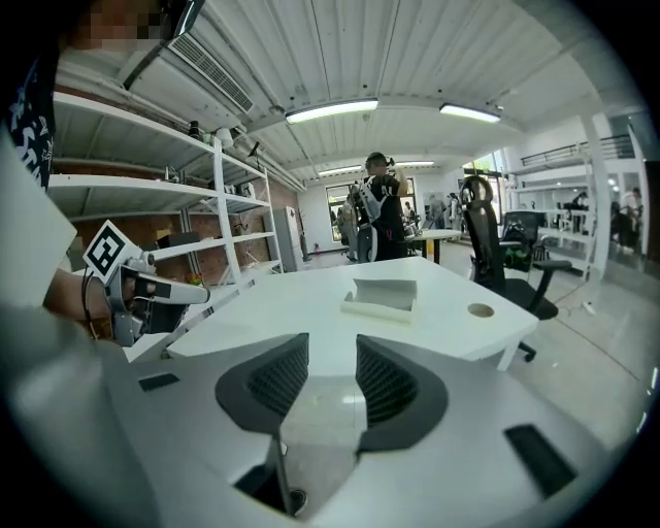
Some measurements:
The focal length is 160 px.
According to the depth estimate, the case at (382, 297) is 0.36 metres from the camera.
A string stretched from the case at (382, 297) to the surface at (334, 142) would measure 3.74 metres.
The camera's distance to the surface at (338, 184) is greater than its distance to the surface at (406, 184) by 3.74 metres.
